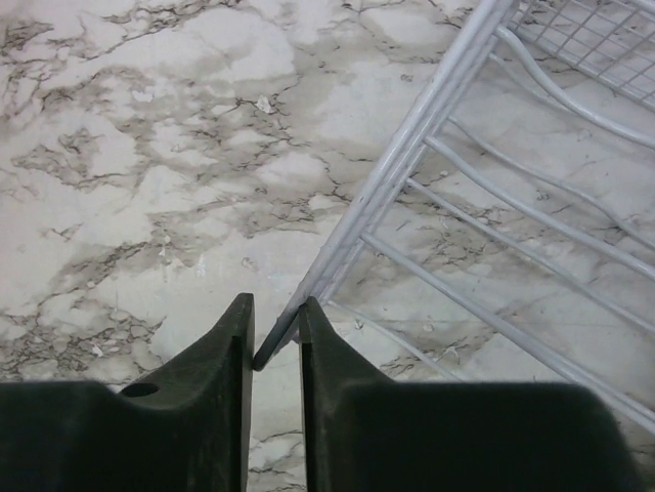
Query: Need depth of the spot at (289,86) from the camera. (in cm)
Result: About 28.3cm
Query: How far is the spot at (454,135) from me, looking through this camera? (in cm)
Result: About 27.2cm
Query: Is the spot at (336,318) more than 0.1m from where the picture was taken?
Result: Yes
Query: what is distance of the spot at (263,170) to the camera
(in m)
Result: About 0.285m
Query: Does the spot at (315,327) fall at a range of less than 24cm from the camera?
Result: Yes
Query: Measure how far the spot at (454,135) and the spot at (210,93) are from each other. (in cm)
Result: About 15.8cm
